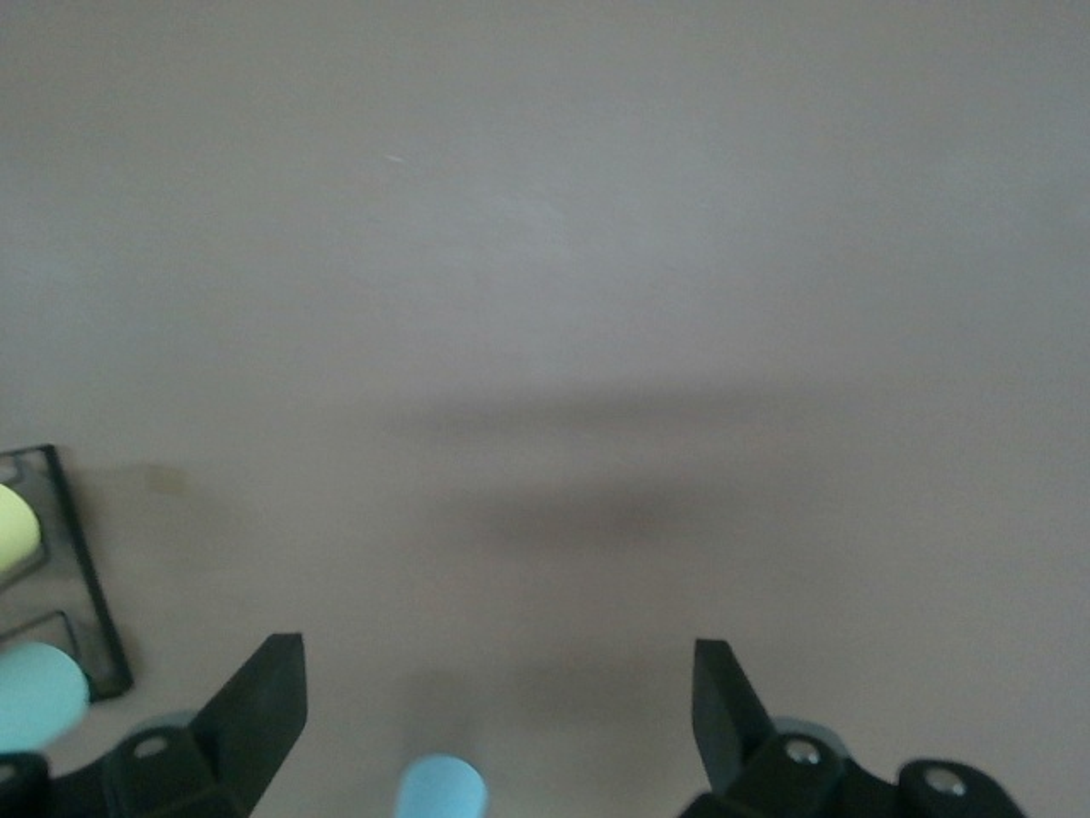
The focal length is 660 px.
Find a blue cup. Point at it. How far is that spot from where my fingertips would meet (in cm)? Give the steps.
Where the fingertips would meet: pixel (505, 651), depth ~ 16.4 cm
Blue cup: pixel (440, 789), depth ~ 54.0 cm
Forward = object depth - fingertip depth = 54.0 - 16.4 = 37.6 cm
Right of the fingertips ~ -7.9 cm
Down from the fingertips ~ 25.3 cm
Distance = sqrt(forward**2 + right**2 + down**2) = sqrt(37.6**2 + (-7.9)**2 + 25.3**2) = 46.0 cm
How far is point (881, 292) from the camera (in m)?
0.51
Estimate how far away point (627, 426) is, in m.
0.53
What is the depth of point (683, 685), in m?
0.56
